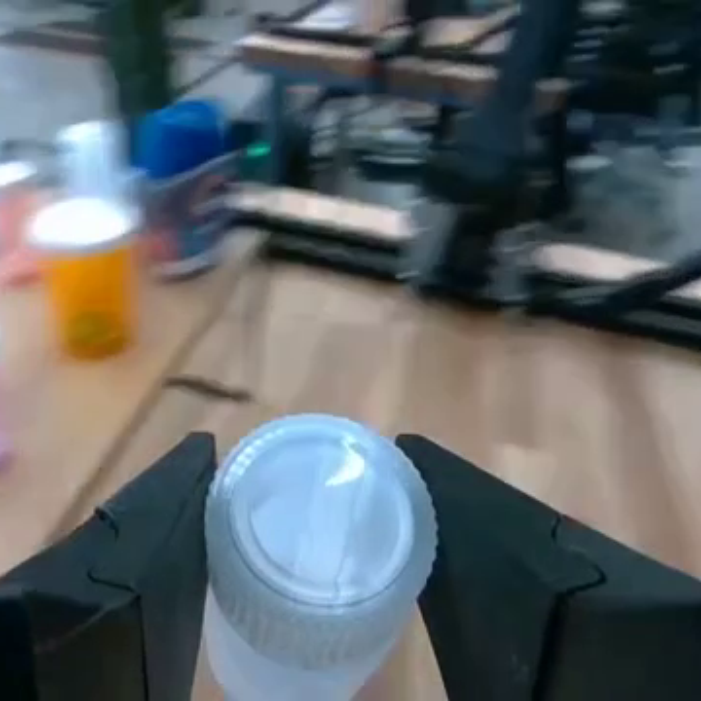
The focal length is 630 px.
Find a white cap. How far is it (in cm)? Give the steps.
Pixel: (84, 224)
Endpoints: (32, 226), (137, 226)
Apparent span = 137 - 32 = 105 px
Physical span ≈ 5.0 cm
Distance = focal length × physical span / apparent span = 630 × 5.0 / 105 = 30.0 cm
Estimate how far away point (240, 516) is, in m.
0.087
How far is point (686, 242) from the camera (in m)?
2.491
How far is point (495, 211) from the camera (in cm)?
60.4
